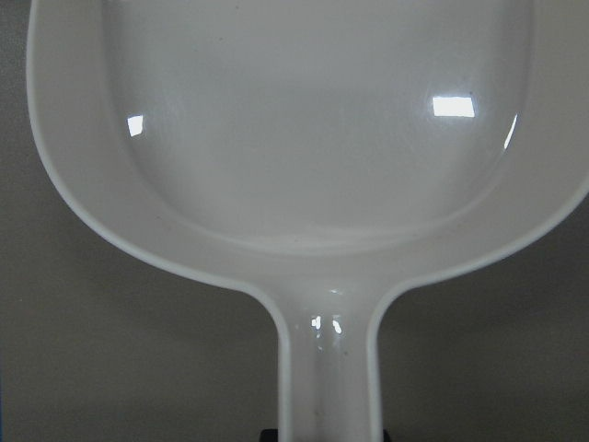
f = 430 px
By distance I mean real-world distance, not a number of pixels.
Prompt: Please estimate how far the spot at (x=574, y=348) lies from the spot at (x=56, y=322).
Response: 0.255 metres

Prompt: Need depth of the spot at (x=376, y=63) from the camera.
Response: 0.199 metres

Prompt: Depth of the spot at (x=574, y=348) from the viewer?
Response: 0.208 metres

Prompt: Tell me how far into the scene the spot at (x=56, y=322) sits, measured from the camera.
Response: 0.211 metres

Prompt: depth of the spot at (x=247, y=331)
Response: 0.209 metres

